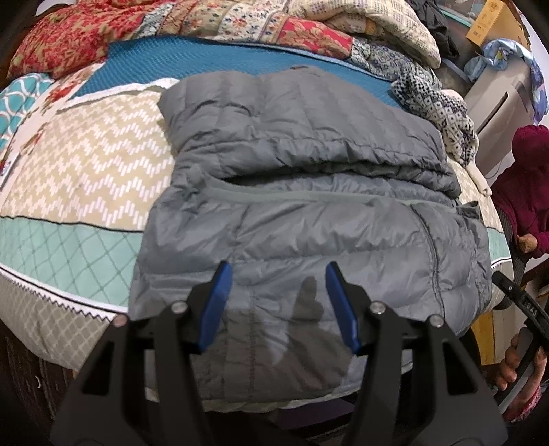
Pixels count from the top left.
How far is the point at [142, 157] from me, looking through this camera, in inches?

Close to 8.8 inches.

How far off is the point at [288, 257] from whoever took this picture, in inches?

I'd estimate 6.0 inches.

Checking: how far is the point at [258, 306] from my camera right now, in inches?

About 5.5 inches.

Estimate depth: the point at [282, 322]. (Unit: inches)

5.2 inches or so.

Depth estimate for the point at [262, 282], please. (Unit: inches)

Roughly 5.9 inches from the viewpoint.

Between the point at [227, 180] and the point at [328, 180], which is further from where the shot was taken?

That's the point at [328, 180].

